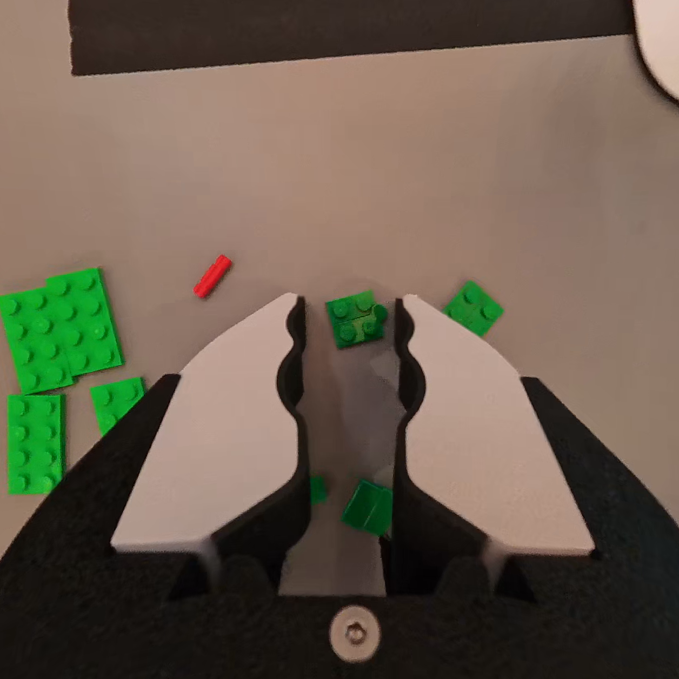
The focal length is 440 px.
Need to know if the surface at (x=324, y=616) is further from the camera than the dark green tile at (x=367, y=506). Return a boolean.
False

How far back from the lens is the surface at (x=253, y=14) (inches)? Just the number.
5.5

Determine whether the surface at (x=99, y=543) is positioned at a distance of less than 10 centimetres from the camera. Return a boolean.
True

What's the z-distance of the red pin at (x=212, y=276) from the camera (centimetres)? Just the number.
14.1

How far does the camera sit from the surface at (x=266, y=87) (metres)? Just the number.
0.142

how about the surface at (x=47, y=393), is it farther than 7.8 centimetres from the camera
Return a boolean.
True

